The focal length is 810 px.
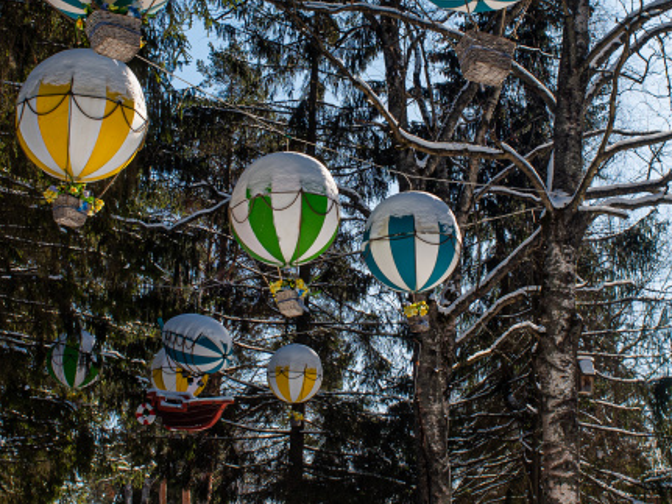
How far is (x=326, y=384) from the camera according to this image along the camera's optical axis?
49.6 feet

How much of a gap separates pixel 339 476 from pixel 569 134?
8.38 m

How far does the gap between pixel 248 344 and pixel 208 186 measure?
3199 millimetres

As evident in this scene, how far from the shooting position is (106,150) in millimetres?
4869

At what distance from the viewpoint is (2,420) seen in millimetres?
11220

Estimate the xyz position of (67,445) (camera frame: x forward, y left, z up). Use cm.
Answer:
(1144, 368, -266)

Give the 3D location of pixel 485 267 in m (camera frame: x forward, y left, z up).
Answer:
(13.84, -2.59, -0.26)

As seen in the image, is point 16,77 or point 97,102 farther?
point 16,77

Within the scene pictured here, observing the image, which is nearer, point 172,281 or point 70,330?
point 70,330

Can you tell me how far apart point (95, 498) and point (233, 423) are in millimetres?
23733

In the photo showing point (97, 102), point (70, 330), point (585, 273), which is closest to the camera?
point (97, 102)

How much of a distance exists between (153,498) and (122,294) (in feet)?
76.8

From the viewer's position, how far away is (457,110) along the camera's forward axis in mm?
11078

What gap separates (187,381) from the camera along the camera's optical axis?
1015 cm

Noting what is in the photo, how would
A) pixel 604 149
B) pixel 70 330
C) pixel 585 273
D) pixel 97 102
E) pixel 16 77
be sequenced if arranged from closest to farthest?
pixel 97 102 → pixel 604 149 → pixel 16 77 → pixel 70 330 → pixel 585 273

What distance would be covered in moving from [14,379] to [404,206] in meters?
5.91

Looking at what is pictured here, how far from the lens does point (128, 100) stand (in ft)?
15.8

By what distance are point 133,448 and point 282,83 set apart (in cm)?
744

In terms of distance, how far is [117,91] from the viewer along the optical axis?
4.78 meters

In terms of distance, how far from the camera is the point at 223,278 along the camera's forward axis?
15.1m

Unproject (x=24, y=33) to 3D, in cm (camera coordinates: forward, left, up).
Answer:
(800, 304, 214)

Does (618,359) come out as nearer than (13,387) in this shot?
No

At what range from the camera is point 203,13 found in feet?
31.2
